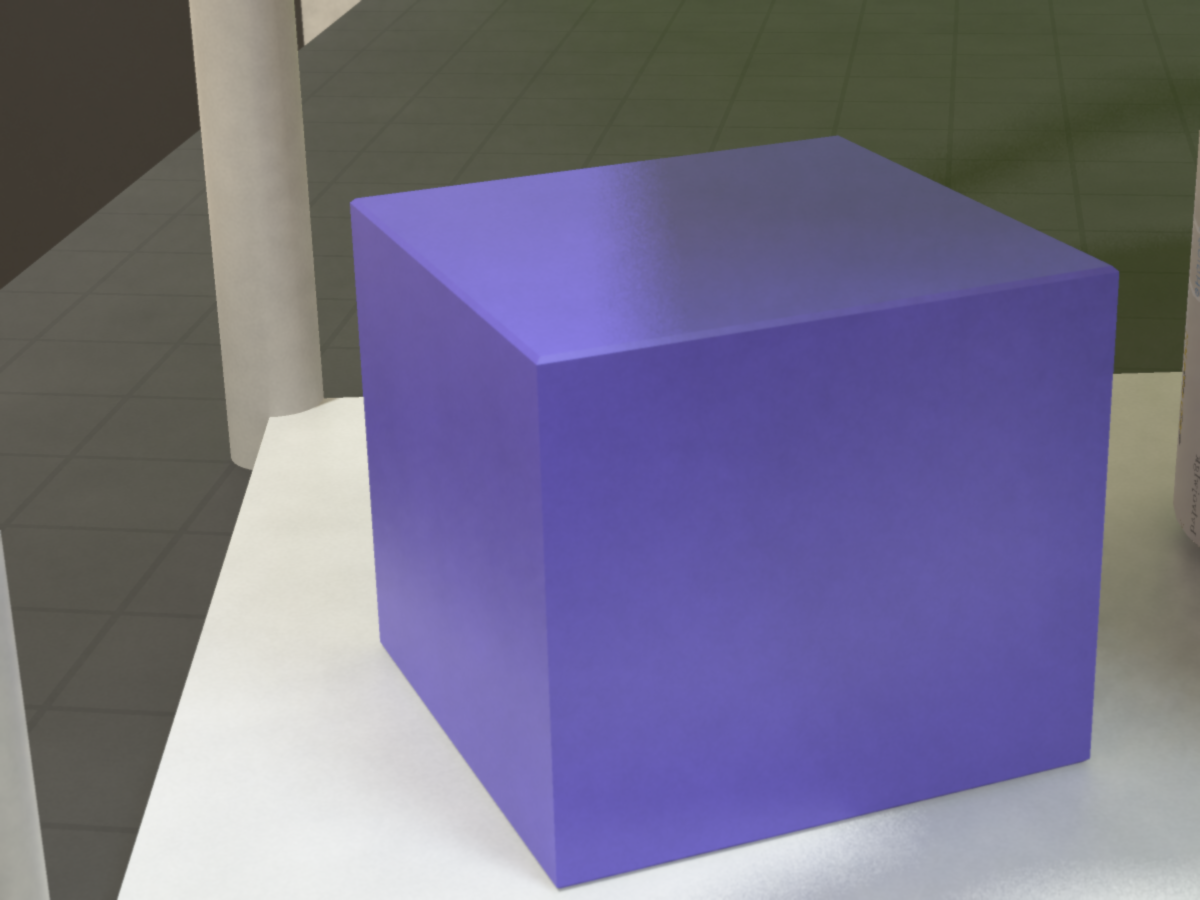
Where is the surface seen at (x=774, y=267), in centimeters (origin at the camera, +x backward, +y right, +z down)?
(-33.6, 2.5, -2.6)

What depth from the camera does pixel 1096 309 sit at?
0.333m

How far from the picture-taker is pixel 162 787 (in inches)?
14.30

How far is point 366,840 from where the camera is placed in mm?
347

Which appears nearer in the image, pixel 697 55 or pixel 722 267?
pixel 722 267

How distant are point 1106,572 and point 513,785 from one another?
5.39 inches

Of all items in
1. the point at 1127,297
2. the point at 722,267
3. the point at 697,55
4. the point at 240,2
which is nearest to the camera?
the point at 722,267

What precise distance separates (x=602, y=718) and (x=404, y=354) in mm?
70

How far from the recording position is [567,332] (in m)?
0.312

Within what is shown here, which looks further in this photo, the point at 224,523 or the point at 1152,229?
the point at 1152,229

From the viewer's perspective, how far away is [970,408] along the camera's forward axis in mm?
331

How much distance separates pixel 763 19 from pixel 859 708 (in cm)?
65.6

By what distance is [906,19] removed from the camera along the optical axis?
953mm

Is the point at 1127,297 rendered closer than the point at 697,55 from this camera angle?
Yes

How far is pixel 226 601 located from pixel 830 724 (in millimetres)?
133

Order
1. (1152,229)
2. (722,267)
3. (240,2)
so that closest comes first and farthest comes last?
1. (722,267)
2. (240,2)
3. (1152,229)

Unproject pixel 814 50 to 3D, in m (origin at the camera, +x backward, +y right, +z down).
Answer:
(-0.903, 0.083, -0.155)

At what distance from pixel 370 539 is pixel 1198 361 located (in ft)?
0.519

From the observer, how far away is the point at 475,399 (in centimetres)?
33.0

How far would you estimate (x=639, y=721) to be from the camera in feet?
1.075

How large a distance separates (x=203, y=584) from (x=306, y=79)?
0.450 meters

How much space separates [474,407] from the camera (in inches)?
13.04

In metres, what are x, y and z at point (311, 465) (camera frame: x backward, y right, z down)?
(-0.485, -0.060, 0.003)
